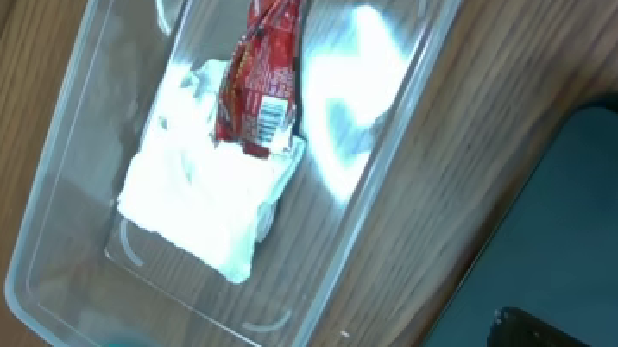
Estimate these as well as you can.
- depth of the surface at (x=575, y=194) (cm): 35.5
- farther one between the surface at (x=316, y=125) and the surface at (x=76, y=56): surface at (x=316, y=125)
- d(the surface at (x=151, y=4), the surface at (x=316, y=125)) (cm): 13.8
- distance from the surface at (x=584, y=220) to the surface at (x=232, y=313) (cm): 23.7
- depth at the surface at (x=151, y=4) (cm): 35.6
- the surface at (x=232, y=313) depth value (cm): 42.0
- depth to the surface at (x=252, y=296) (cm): 41.4
